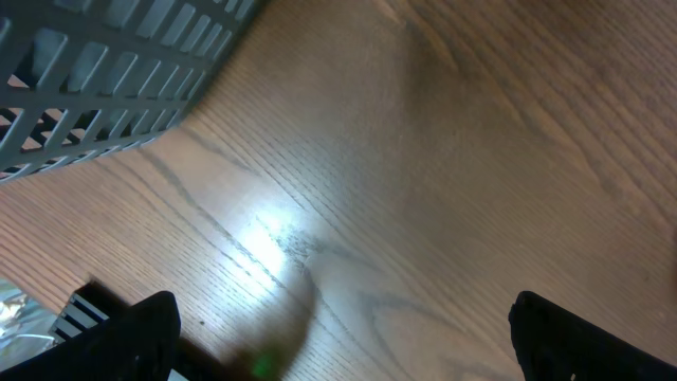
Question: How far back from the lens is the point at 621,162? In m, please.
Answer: 0.297 metres

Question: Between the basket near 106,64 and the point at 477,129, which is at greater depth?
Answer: the point at 477,129

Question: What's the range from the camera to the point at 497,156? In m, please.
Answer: 0.304 metres

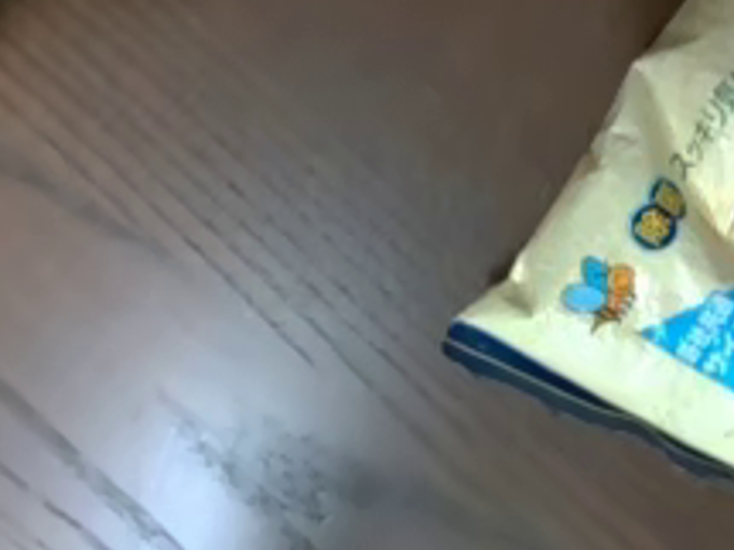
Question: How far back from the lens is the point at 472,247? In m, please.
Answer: 0.315 metres

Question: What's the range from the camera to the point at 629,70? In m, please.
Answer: 0.277 metres

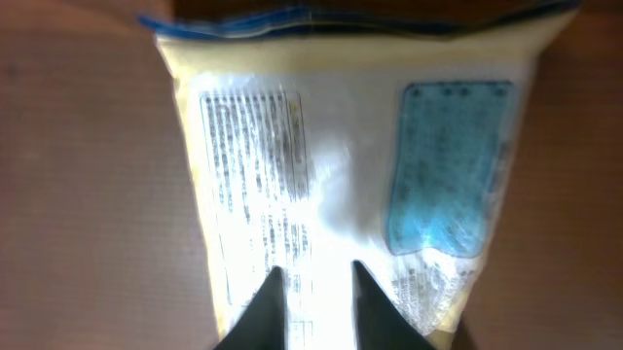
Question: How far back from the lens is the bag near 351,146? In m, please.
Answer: 0.140 metres

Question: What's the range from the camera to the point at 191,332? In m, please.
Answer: 0.182 metres

